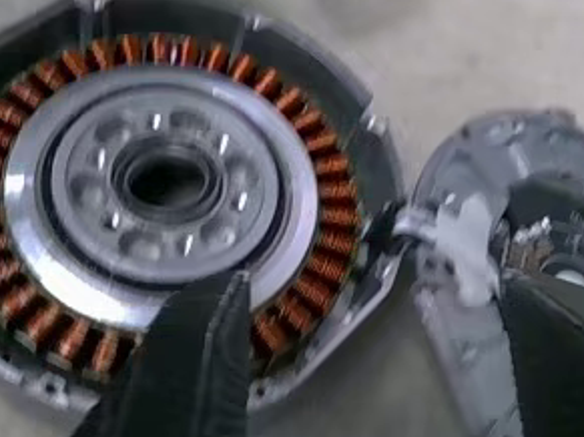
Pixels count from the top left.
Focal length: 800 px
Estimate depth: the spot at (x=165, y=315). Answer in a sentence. The camera sees the spot at (x=165, y=315) at a depth of 83 mm.
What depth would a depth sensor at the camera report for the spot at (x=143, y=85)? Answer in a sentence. From the viewpoint of this photo, the spot at (x=143, y=85) is 155 mm away.
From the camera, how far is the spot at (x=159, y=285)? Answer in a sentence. The camera is separated from the spot at (x=159, y=285) by 138 mm.
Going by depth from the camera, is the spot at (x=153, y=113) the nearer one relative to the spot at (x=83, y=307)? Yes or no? no
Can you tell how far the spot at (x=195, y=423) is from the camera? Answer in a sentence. The distance from the camera to the spot at (x=195, y=423) is 66 mm.
